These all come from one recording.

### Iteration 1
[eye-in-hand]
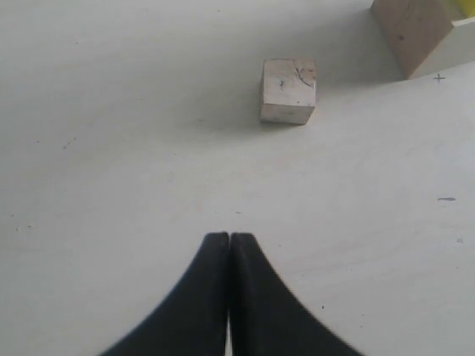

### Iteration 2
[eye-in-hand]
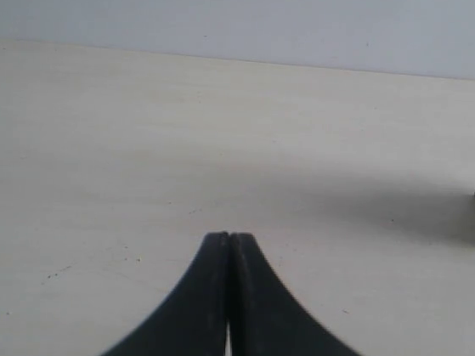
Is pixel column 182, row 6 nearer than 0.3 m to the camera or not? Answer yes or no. no
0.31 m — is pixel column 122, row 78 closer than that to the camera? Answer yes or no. no
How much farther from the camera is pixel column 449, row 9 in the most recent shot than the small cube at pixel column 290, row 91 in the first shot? 0.290 m
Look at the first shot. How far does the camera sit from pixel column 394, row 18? 0.349 m
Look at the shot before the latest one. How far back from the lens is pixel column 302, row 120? 0.338 m
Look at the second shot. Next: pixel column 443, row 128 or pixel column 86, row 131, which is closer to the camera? pixel column 86, row 131
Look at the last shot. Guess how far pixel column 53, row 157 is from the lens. 0.418 m
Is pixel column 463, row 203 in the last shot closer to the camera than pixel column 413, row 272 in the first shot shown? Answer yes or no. no
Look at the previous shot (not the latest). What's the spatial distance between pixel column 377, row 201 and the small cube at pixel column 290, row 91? 0.111 m
